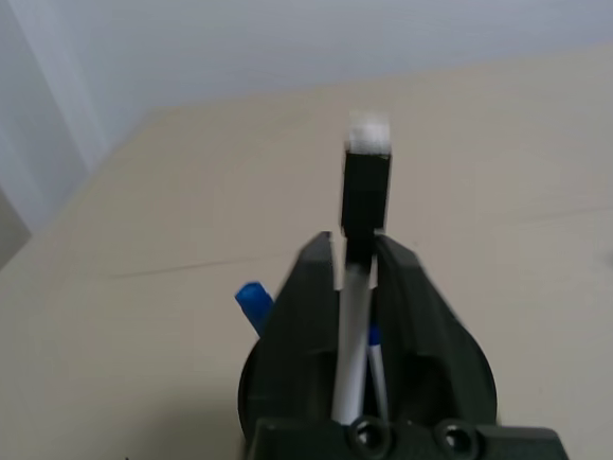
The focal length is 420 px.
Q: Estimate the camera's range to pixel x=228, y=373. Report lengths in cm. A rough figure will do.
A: Roughly 29 cm.
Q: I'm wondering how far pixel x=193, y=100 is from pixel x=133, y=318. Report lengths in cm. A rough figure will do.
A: ~61 cm
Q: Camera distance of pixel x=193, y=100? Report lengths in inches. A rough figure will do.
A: About 34 in from the camera.
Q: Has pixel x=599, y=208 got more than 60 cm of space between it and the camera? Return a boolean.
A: false
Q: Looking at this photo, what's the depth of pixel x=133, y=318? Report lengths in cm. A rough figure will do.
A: Pixel x=133, y=318 sits about 36 cm away.
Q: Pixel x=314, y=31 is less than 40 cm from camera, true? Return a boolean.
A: false
